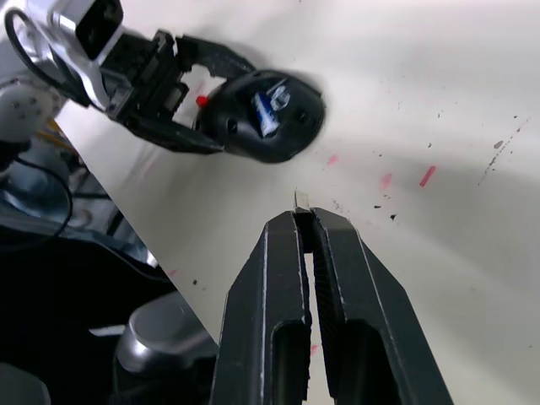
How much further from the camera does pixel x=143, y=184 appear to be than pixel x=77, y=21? Something like 10.5 cm.
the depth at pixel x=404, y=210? Maybe 15.8 cm.
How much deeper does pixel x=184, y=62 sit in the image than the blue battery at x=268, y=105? Pixel x=184, y=62 sits 5.9 cm further back.
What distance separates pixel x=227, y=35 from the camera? I'd estimate 30.6 cm.
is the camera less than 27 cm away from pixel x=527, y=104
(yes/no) yes
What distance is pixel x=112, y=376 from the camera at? The camera is 35.9 cm from pixel x=112, y=376.
